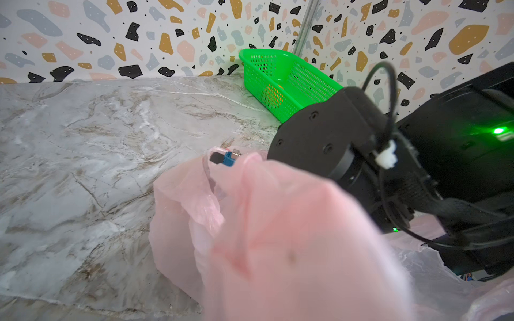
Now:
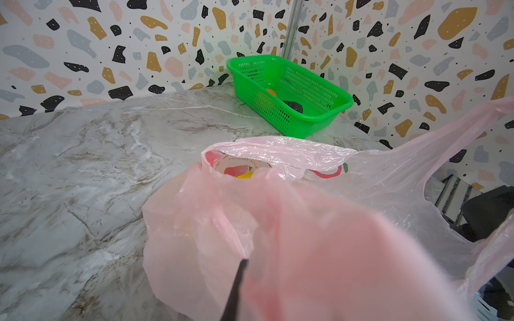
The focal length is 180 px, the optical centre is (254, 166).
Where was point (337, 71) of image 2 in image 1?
[346, 73]
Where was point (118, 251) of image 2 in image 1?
[124, 223]
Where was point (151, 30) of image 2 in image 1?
[167, 10]
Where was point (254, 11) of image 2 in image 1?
[271, 4]
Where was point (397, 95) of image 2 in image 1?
[402, 103]
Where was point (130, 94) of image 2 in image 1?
[140, 73]
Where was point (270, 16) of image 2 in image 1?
[286, 11]
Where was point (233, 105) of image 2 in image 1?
[241, 96]
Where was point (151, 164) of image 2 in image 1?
[159, 145]
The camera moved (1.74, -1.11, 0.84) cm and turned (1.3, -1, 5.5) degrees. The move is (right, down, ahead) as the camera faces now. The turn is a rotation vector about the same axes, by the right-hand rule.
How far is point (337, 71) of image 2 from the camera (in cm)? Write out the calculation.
In image 1: (346, 73)
Lens distortion: small, but non-square pixels can throw off triangulation
Estimated depth ≈ 69.9 cm
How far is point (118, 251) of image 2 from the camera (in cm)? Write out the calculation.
In image 1: (124, 223)
Lens distortion: small, but non-square pixels can throw off triangulation
Estimated depth ≈ 26.3 cm
